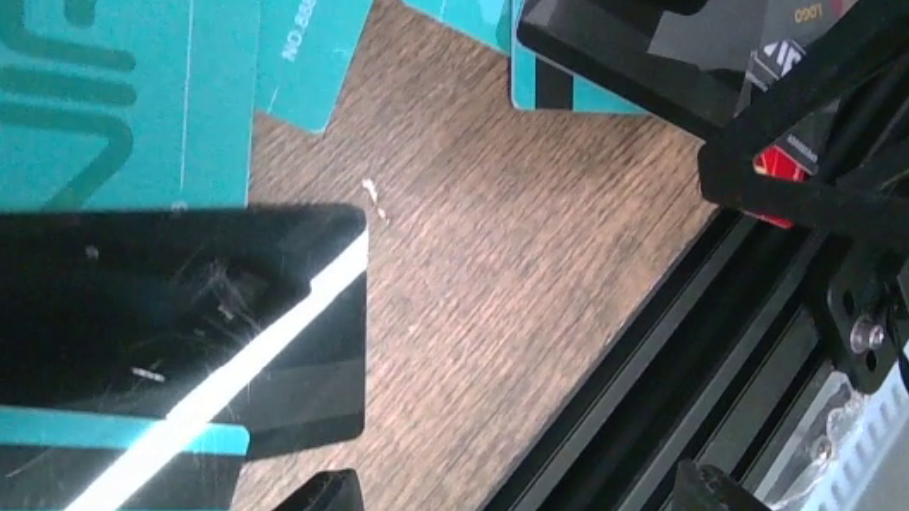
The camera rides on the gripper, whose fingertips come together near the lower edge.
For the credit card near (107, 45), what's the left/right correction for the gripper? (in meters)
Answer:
That's 0.072 m left.
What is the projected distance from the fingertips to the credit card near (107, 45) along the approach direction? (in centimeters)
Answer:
5.0 cm forward.
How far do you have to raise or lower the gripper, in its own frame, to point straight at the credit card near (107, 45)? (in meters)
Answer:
It's 0.057 m up in the gripper's frame.
